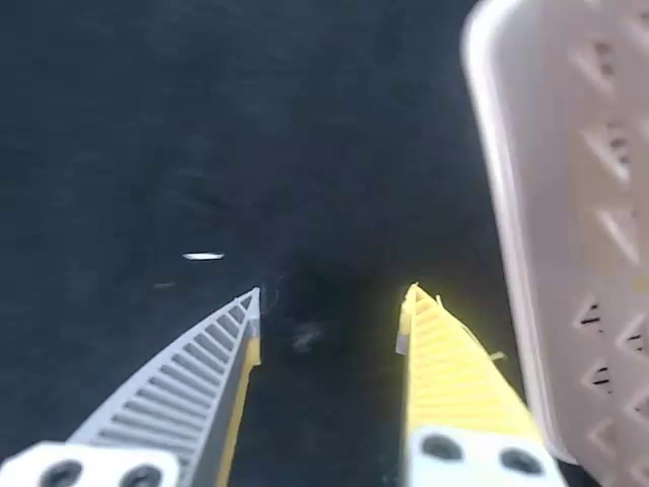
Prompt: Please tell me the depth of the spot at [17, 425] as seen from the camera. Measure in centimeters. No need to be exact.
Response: 15 centimeters

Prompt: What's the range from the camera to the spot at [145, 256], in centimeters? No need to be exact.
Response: 15 centimeters

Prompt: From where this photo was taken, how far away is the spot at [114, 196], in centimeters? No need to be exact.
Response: 15 centimeters

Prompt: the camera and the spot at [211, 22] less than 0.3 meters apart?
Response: yes

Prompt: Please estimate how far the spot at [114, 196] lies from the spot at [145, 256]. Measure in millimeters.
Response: 21 millimeters

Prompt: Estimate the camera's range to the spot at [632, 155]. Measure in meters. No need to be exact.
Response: 0.13 meters

